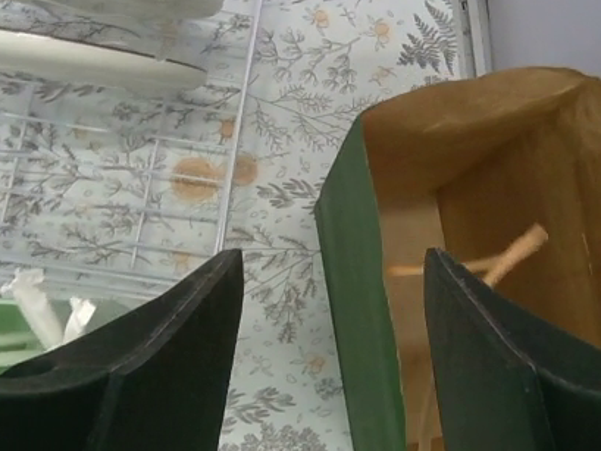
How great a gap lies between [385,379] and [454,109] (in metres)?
0.120

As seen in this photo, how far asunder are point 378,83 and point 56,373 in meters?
0.480

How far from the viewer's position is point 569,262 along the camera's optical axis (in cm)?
29.1

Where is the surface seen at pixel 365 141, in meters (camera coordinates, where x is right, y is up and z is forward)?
(0.028, 0.037, 0.250)

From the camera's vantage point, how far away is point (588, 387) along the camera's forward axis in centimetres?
6.4

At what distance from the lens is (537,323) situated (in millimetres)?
94

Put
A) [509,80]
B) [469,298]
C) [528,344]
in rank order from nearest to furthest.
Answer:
1. [528,344]
2. [469,298]
3. [509,80]

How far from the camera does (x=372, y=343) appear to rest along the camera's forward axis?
255 millimetres

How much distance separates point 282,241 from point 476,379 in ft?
1.335

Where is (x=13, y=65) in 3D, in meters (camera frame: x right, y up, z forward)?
(-0.162, 0.091, 0.329)

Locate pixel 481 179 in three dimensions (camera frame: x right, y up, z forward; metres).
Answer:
(0.127, 0.032, 0.396)

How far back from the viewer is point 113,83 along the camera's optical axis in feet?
1.167

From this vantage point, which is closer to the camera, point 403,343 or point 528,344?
point 528,344

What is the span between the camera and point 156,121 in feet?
1.666

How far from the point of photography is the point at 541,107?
26.4cm

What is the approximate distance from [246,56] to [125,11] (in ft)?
0.484

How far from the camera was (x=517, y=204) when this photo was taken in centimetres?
34.2

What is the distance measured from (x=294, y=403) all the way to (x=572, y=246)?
10.85 inches

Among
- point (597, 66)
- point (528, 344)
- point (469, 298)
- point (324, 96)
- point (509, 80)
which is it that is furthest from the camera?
point (324, 96)

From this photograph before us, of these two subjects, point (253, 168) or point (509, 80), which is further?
point (253, 168)

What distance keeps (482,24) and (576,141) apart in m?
0.324

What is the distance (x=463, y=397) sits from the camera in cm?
10.3

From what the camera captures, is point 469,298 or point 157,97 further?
point 157,97
